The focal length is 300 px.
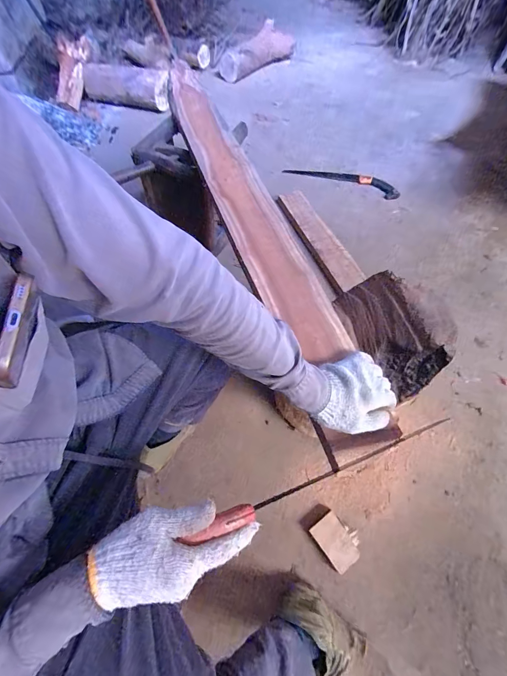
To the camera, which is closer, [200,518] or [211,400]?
[200,518]

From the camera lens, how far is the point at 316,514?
771mm

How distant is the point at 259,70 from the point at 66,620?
2514 millimetres

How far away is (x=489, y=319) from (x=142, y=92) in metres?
1.988

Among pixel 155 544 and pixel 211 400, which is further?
pixel 211 400

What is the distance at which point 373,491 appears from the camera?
80.2cm

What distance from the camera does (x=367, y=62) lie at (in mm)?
2114

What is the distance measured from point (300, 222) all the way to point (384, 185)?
448 mm

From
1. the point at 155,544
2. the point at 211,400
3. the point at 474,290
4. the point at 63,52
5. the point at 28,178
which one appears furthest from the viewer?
the point at 63,52

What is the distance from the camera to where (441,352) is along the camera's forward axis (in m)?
0.562

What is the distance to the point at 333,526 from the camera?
0.744 metres

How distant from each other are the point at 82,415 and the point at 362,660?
0.698 metres

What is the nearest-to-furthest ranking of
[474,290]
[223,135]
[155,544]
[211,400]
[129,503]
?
[155,544]
[129,503]
[211,400]
[223,135]
[474,290]

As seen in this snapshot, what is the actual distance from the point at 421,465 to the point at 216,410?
592 mm

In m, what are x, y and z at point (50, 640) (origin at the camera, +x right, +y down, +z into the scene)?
(-0.180, 0.269, 0.268)

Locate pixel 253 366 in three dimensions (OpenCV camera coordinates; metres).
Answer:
(0.000, 0.037, 0.397)

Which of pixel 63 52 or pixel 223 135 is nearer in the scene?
pixel 223 135

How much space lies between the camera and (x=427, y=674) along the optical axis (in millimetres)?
653

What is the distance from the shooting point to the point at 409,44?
192.6 cm

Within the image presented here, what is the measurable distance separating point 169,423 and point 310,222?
3.049ft

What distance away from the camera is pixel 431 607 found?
27.58 inches

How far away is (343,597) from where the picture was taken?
705 mm

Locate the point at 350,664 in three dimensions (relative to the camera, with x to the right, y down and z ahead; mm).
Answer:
(183, 618, 573)
